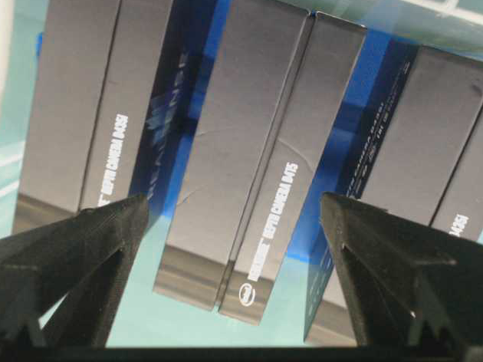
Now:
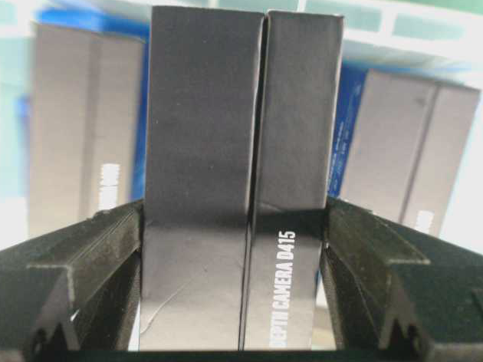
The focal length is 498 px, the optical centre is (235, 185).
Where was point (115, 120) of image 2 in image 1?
[135, 68]
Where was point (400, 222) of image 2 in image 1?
[430, 221]
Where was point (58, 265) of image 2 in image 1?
on the gripper
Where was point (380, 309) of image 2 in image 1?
on the gripper
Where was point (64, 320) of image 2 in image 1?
on the gripper
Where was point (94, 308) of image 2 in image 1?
on the gripper
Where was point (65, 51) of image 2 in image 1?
out of view
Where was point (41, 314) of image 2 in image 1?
on the gripper
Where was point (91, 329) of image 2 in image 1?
on the gripper
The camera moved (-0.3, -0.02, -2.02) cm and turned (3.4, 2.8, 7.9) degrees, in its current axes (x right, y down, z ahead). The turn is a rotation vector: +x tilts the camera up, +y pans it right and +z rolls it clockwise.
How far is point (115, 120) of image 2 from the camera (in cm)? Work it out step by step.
In image 1: (135, 68)
Lens distortion: small
With the camera's turn undone = (135, 68) rotated by (-3.4, -2.8, -7.9) degrees = (98, 114)
Shift in x = 98 - 115 = -17 px
Pixels from centre = 98 - 235 = -137 px
Depth = (focal length × move right - pixels from centre × move ahead) / shift = (498 × (-0.3) - (-137) × (-2.02)) / (-17) = (-149.4 - 276.74) / (-17) = -426.14 / (-17) = 25.1 cm
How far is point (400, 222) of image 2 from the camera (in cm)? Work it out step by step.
In image 1: (430, 221)
Lens distortion: small
With the camera's turn undone = (430, 221) rotated by (-3.4, -2.8, -7.9) degrees = (408, 225)
Shift in x = 408 - 400 = 8 px, too small to triangulate
Estimated depth ≈ 24.4 cm
